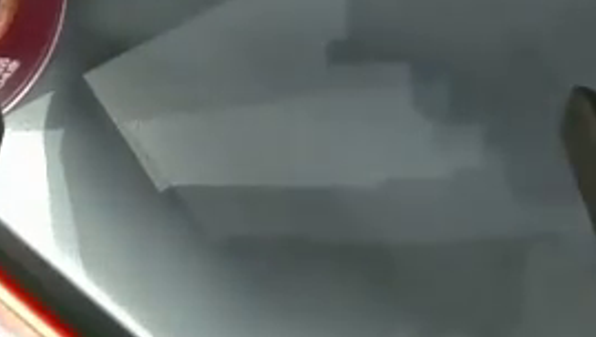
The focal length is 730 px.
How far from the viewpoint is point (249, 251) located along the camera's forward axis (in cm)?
15.9

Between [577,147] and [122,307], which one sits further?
[122,307]

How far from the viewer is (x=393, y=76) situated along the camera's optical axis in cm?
16.3

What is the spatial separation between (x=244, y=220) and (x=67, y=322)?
44mm

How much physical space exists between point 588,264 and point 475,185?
30mm

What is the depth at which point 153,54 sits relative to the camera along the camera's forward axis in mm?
156

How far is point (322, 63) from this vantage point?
0.529 feet

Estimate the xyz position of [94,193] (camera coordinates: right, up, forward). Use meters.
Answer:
(-0.043, -0.006, 0.155)

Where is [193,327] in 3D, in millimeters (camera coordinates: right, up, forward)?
(-22, -34, 157)

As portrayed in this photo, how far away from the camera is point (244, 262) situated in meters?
0.16

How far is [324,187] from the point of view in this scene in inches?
6.35

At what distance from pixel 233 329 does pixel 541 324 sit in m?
0.07

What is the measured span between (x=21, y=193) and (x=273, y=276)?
5.7 centimetres

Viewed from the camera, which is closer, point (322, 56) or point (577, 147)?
point (577, 147)

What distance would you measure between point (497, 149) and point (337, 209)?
3.8 centimetres

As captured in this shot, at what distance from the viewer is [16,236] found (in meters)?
0.15

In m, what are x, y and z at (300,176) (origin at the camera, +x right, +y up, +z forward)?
(0.000, -0.002, 0.160)

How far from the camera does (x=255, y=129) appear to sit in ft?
0.52

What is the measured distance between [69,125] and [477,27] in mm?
92

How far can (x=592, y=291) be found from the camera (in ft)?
0.56
